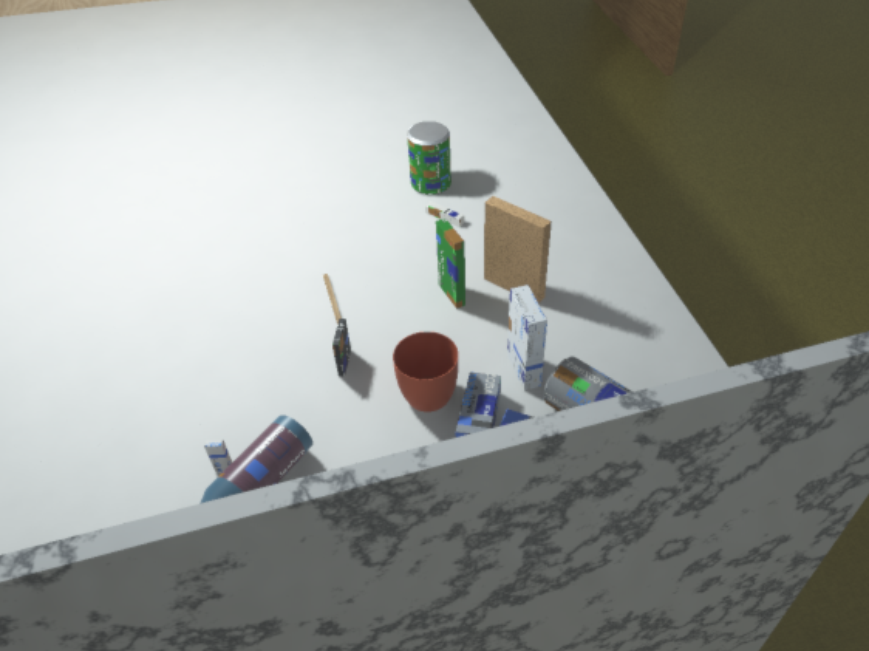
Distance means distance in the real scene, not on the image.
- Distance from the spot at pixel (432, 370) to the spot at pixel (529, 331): 171 mm
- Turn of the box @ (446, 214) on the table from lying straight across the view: 35°
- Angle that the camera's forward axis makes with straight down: 44°
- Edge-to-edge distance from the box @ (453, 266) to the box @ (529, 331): 120 mm
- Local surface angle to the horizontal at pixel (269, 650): 90°
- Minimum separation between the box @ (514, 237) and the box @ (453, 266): 54 mm
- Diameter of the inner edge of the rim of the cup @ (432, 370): 83 mm
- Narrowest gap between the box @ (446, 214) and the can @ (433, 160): 37 mm
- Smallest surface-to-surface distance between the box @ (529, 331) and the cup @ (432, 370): 85 mm
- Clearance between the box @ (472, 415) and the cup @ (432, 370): 14 mm
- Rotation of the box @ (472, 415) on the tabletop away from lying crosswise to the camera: 78°
